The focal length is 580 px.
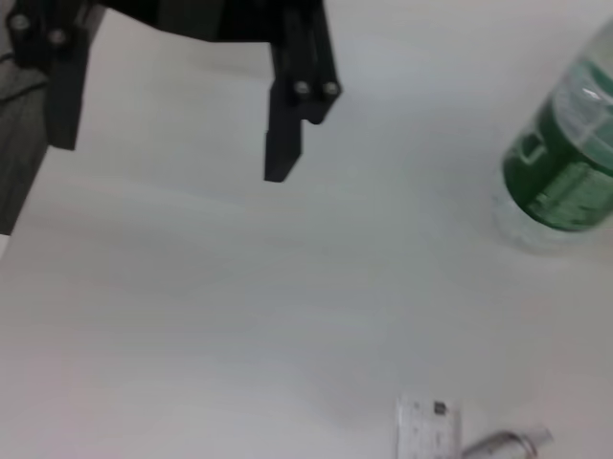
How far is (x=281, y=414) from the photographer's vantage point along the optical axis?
255 millimetres

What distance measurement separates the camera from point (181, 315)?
0.27 m

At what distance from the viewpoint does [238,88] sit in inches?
13.11

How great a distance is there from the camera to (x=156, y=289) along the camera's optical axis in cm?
27.3

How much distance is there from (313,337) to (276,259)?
4.3cm

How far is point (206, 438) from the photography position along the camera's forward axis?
24.7 centimetres

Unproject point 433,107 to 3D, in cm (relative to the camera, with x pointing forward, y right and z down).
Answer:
(34.7, 7.2, -7.4)

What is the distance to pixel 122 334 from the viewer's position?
262 mm

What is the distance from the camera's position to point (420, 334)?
282 millimetres

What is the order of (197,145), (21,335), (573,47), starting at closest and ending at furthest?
(21,335) < (197,145) < (573,47)

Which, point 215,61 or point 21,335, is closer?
point 21,335

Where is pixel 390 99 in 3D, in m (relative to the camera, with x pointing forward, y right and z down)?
(0.345, 0.046, -0.078)

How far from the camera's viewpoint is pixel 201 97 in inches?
12.86

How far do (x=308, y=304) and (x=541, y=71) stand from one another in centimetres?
22.2

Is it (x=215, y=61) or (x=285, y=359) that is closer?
(x=285, y=359)

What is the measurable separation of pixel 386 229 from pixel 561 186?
87mm

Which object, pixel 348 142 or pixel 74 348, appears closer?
pixel 74 348

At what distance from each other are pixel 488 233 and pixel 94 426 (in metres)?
0.21

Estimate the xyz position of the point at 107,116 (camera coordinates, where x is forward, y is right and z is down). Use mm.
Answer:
(313, -110, -61)

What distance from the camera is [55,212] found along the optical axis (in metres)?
0.28

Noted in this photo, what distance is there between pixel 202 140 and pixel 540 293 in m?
0.20

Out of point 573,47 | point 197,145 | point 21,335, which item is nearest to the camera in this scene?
point 21,335

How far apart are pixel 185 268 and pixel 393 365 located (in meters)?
0.11
